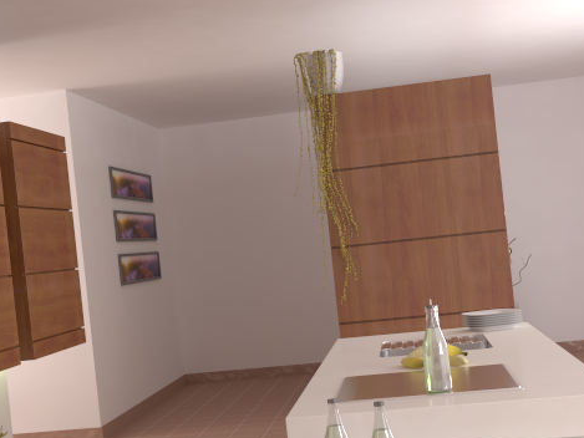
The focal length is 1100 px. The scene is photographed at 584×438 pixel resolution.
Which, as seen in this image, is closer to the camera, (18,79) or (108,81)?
(18,79)

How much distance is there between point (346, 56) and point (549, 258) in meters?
3.59

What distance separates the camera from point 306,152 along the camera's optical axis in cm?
1057

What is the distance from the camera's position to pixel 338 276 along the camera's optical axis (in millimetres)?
5803

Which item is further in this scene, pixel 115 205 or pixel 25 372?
pixel 115 205

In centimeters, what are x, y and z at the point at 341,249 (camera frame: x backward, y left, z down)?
(-578, -26, 16)

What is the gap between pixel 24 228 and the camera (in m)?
5.48

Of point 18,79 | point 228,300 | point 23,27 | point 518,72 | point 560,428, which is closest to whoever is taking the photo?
point 560,428

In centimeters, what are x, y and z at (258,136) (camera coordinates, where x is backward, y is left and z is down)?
(-1062, 33, -79)

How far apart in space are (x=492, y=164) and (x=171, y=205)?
5434 mm

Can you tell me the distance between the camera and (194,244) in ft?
35.0

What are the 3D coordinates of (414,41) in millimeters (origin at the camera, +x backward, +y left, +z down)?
(-7451, -803, -1175)

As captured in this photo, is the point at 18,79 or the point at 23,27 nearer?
the point at 23,27

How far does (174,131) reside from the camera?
10.7 meters

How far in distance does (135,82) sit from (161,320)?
2.83 metres

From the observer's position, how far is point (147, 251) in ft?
31.7

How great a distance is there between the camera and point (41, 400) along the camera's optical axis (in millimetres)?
7724

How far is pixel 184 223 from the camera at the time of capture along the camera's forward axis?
10.7 meters

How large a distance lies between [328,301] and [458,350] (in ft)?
22.8

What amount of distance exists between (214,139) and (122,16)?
5.00 metres

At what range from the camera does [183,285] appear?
35.0 feet

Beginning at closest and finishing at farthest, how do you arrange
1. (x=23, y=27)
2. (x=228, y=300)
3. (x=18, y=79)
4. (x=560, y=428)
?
(x=560, y=428) < (x=23, y=27) < (x=18, y=79) < (x=228, y=300)

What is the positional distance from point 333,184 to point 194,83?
8.70 feet
